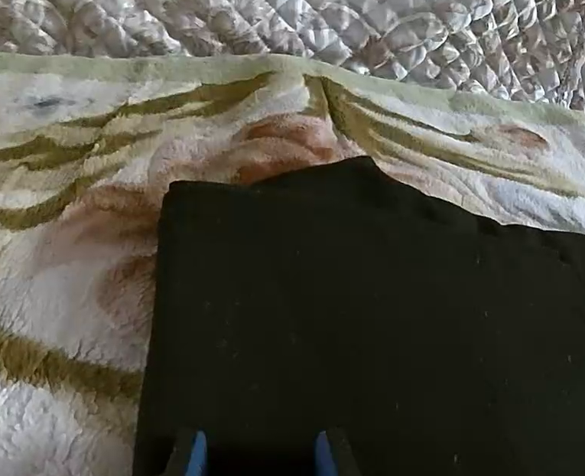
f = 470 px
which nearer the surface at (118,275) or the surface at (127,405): surface at (127,405)
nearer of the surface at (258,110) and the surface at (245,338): surface at (245,338)
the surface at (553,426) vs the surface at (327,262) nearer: surface at (553,426)
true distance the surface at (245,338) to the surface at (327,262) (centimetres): 5
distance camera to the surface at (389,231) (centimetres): 21
